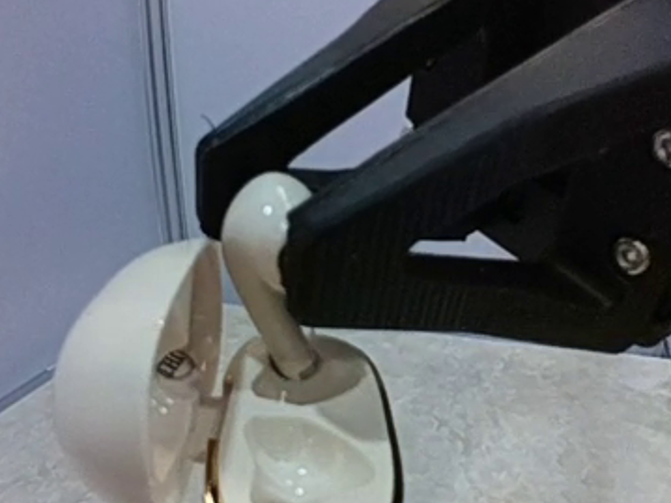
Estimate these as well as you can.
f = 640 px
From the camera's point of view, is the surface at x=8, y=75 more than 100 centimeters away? no
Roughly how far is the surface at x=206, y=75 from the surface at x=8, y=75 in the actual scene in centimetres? around 31 centimeters
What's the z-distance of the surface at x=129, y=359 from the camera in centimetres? around 7 centimeters
